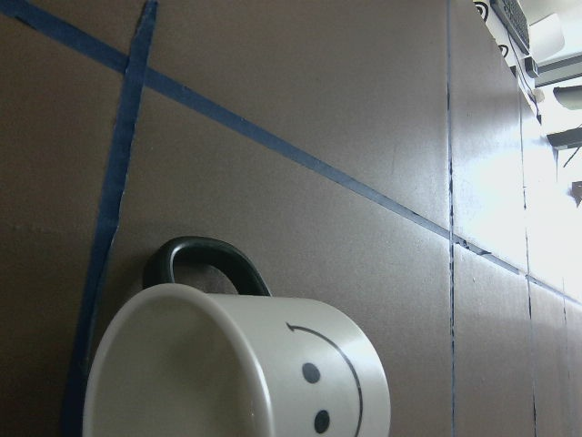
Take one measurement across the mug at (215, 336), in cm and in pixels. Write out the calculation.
Actual size ≈ 10.6 cm
Opposite edges: (103, 336), (366, 336)
Size in pixels = 366 − 103 = 263 px
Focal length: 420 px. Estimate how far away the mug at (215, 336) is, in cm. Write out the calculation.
Distance = focal length × actual size ÷ size in pixels = 420 × 10.6 ÷ 263 = 16.9 cm
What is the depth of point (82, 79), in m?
0.178
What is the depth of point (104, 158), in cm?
18.2
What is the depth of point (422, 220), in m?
0.433
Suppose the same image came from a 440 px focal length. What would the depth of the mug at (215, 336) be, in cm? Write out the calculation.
Distance = focal length × actual size ÷ size in pixels = 440 × 10.6 ÷ 263 = 17.7 cm
